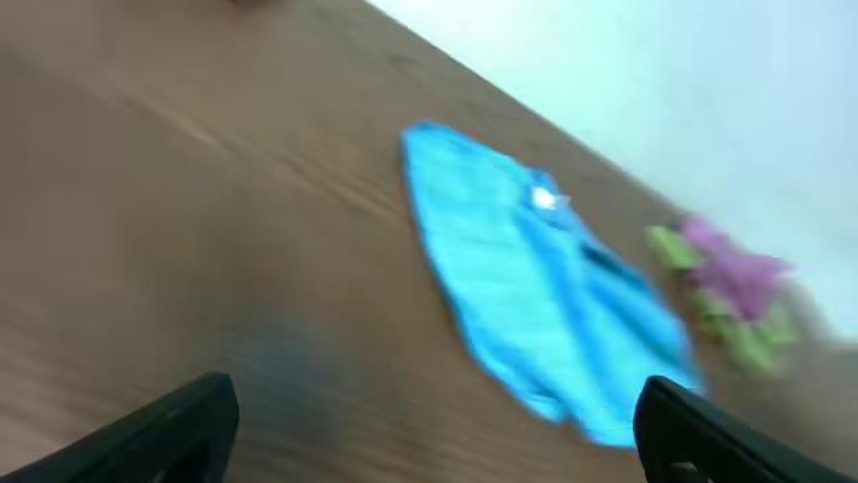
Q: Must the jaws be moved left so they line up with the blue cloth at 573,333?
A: No.
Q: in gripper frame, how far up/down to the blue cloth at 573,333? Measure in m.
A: Down by 0.159 m.
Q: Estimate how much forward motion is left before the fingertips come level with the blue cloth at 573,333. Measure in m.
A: 0.227 m.
